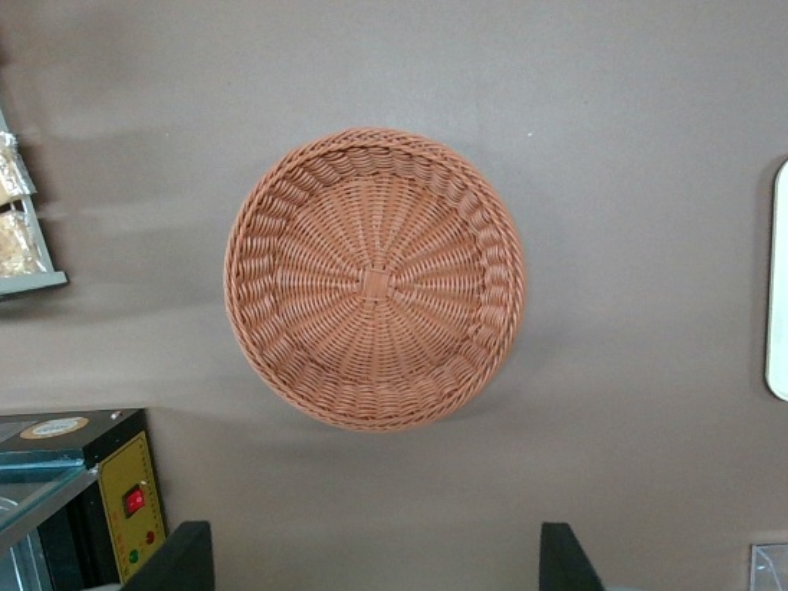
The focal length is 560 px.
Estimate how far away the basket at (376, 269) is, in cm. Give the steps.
Real size ≈ 29.1 cm
Edges: (373, 128), (373, 430)
Size in pixels = 430 − 128 = 302 px
Depth = focal length × real size ÷ size in pixels = 560 × 29.1 ÷ 302 = 54.0 cm
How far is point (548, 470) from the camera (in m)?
0.640
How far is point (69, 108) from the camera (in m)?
0.559
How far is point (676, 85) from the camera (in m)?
0.544
